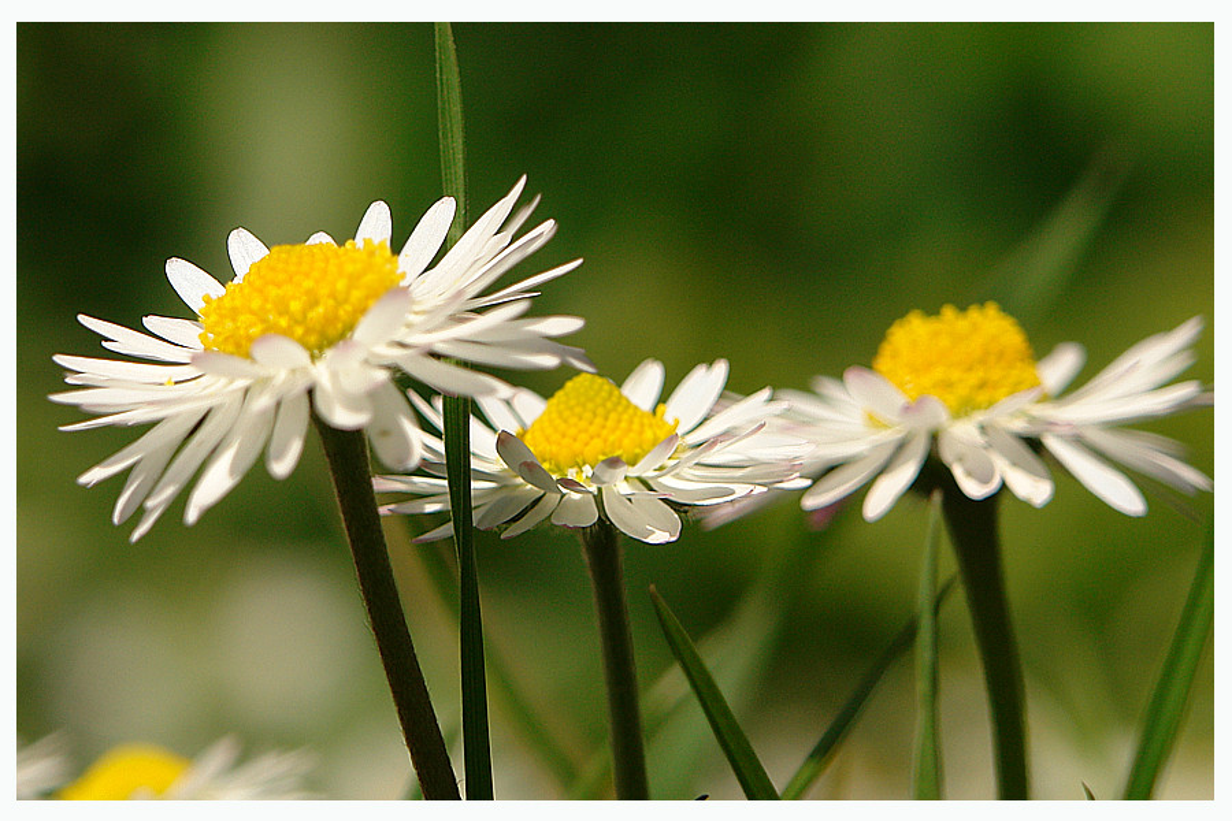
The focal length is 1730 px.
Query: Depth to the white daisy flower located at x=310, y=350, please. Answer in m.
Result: ~0.070 m
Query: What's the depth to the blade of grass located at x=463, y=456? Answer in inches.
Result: ~2.6 in
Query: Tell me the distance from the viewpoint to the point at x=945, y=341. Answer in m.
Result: ~0.103 m
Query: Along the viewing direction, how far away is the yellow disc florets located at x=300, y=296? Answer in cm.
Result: ~7.1 cm
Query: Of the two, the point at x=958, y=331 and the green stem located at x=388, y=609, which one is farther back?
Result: the point at x=958, y=331
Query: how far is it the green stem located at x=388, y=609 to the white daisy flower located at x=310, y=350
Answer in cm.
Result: ~1.2 cm
